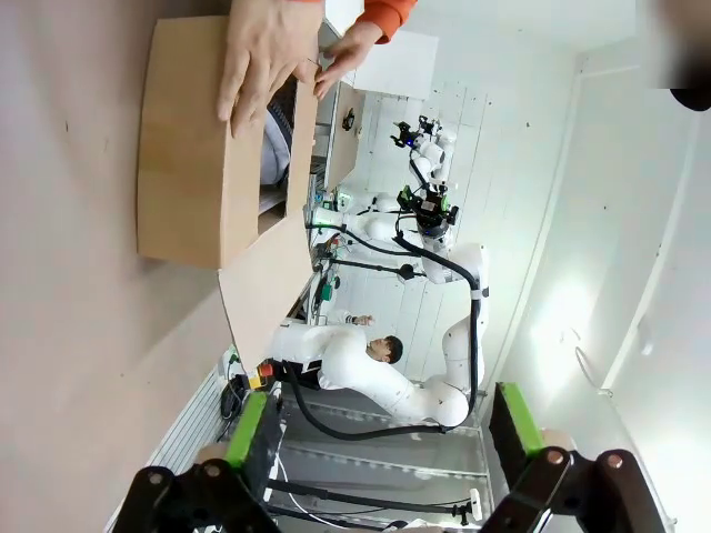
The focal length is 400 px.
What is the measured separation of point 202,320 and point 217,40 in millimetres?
417

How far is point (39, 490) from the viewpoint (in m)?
0.238

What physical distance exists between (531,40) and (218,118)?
10.275 ft

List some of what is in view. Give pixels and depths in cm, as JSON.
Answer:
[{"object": "box", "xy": [201, 146], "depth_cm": 34.2}]

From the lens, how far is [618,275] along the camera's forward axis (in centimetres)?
208.7

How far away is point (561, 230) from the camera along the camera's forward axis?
2.915m

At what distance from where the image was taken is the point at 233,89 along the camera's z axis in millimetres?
315

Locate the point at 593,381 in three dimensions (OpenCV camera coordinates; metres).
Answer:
(1.465, 0.669, 2.119)

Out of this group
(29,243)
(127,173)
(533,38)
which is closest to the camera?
(29,243)

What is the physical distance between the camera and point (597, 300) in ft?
7.546

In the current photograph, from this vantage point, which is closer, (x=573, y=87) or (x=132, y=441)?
(x=132, y=441)

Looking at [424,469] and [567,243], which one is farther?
[424,469]

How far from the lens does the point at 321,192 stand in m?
2.040

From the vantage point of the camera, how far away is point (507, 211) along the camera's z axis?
3.174 meters

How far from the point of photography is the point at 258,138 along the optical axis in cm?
41.5

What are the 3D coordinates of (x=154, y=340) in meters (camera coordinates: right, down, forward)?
(-0.247, 0.084, 0.451)

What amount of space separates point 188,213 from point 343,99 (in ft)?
5.663

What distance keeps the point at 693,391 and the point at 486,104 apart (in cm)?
250.3
